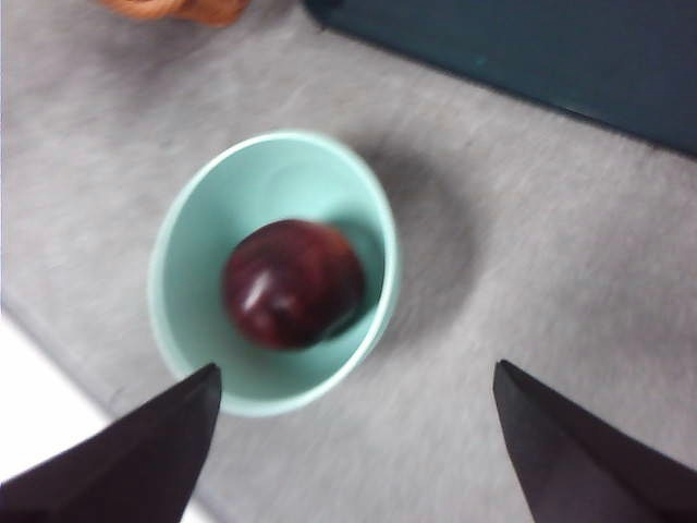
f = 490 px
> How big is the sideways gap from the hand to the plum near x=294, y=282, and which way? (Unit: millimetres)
left 27 mm
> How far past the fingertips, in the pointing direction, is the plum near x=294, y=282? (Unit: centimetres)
8.4 cm
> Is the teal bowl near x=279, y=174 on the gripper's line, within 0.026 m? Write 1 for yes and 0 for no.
0
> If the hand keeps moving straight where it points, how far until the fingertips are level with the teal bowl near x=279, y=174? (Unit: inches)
5.7 in
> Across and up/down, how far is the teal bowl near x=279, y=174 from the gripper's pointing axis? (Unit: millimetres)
left 40 mm, up 22 mm
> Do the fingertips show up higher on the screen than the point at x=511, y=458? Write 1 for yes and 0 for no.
1
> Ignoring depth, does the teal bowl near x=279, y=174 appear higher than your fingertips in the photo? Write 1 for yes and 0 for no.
1
